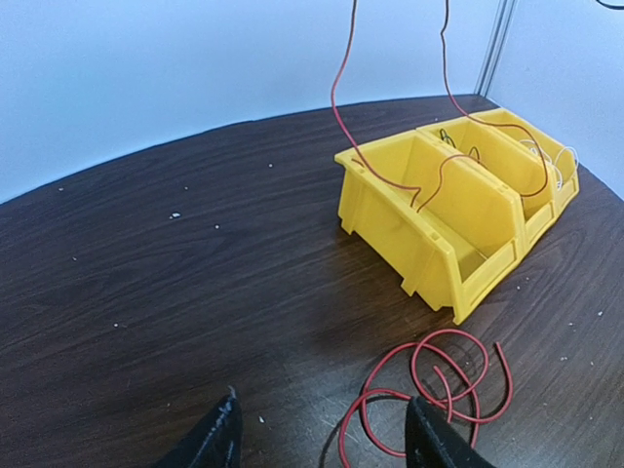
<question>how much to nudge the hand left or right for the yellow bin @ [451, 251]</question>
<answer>right by 9 cm</answer>
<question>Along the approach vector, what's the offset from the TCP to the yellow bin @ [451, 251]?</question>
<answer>14 cm</answer>
